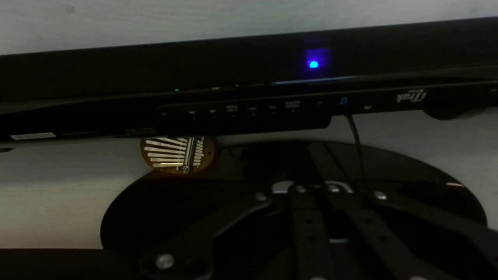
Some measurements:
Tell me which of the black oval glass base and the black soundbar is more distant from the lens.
black oval glass base
